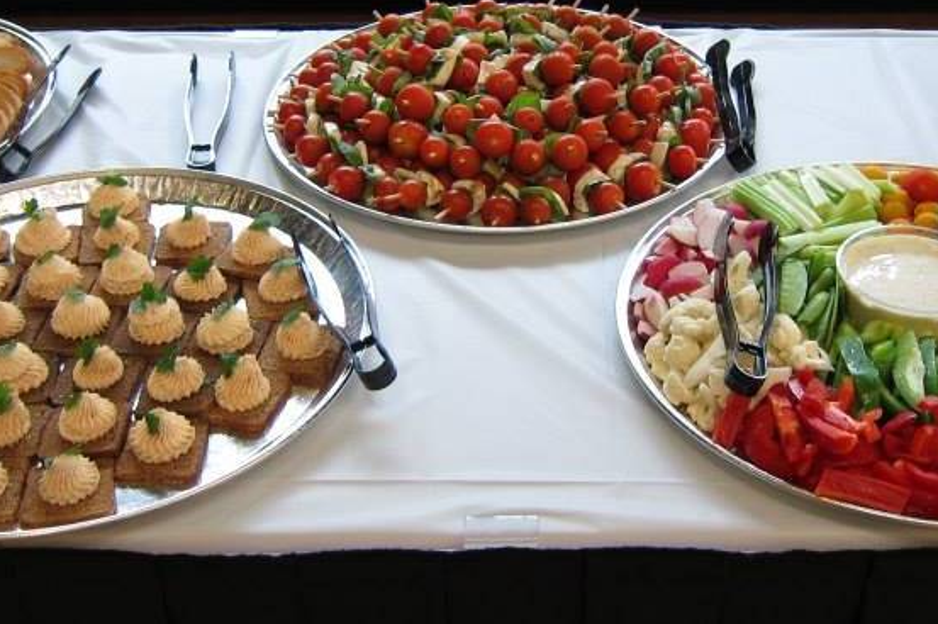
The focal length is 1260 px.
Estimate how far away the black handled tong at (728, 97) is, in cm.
163.5
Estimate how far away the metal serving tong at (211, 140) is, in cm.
154.7
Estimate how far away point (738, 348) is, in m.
1.195
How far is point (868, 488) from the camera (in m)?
1.061
